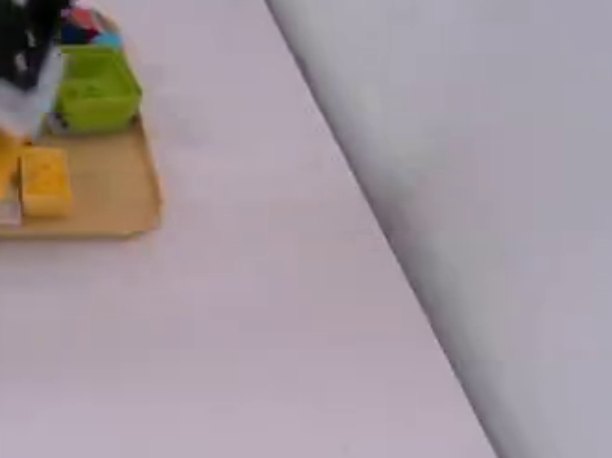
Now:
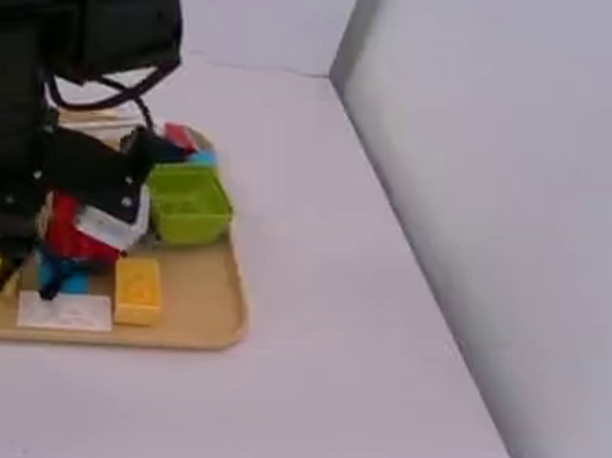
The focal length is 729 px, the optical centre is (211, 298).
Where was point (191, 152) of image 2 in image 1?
[95, 34]
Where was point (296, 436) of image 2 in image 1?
[217, 319]
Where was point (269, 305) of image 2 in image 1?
[184, 191]
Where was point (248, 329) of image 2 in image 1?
[166, 217]
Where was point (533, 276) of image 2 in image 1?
[447, 145]
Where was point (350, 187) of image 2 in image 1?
[265, 67]
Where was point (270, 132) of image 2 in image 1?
[180, 12]
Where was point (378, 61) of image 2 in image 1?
out of view
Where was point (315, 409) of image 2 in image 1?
[235, 291]
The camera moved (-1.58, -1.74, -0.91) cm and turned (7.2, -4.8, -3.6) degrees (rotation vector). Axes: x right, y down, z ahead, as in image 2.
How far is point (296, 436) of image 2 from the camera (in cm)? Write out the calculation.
Match in image 1: (217, 319)
Lens distortion: small
Without the rotation = (217, 319) rotated by (-7.2, 4.8, 3.6) degrees = (274, 414)
Shift in x = 274 − 296 = -22 px
Pixels from centre = 274 − 211 = 63 px
Depth = (focal length × move right − pixels from centre × move ahead) ÷ shift = (729 × (-1.58) − 63 × (-0.91)) ÷ (-22) = (-1151.82 − (-57.33)) ÷ (-22) = -1094.49 ÷ (-22) = 49.7 cm
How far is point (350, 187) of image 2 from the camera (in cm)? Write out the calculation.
Match in image 1: (265, 67)
Lens distortion: small
Without the rotation = (265, 67) rotated by (-7.2, 4.8, 3.6) degrees = (336, 168)
Shift in y = 168 − 187 = -19 px
Pixels from centre = 168 − 298 = -130 px
Depth = (focal length × move down − pixels from centre × move ahead) ÷ shift = (729 × (-1.74) − (-130) × (-0.91)) ÷ (-19) = (-1268.46 − 118.3) ÷ (-19) = -1386.76 ÷ (-19) = 73.0 cm
